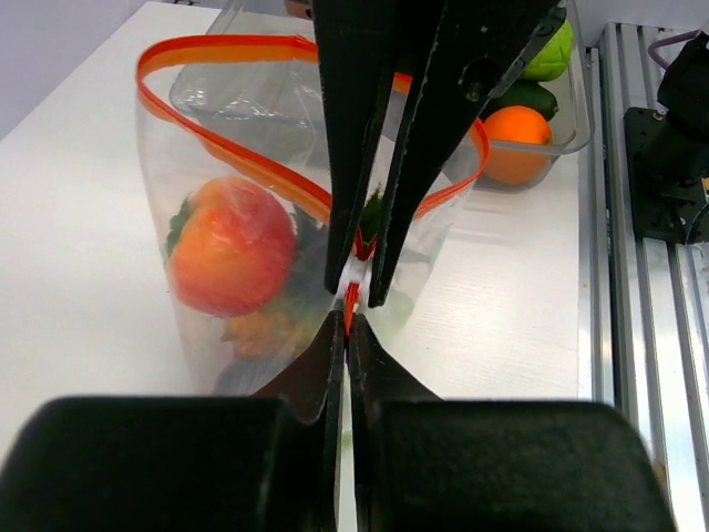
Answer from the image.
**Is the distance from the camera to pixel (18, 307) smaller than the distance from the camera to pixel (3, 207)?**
yes

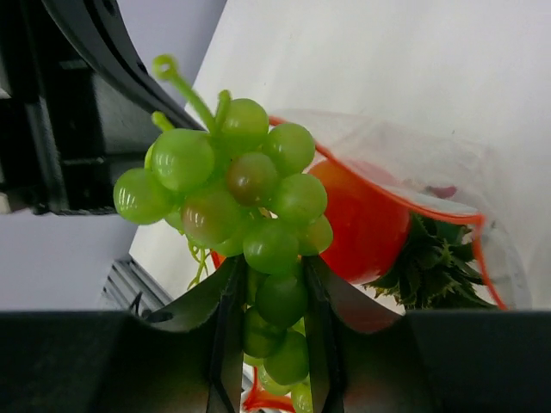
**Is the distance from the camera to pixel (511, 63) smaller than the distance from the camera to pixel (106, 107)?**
no

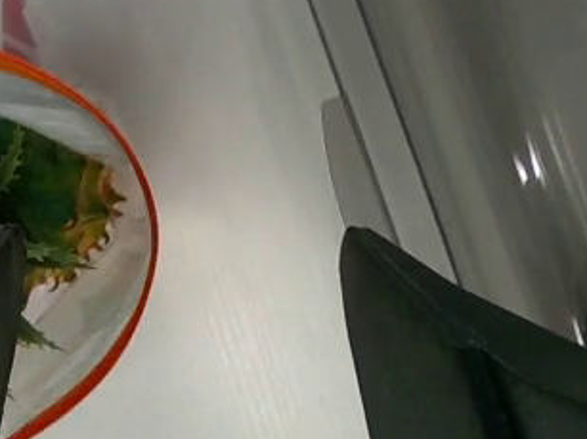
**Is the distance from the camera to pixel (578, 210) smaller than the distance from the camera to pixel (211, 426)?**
yes

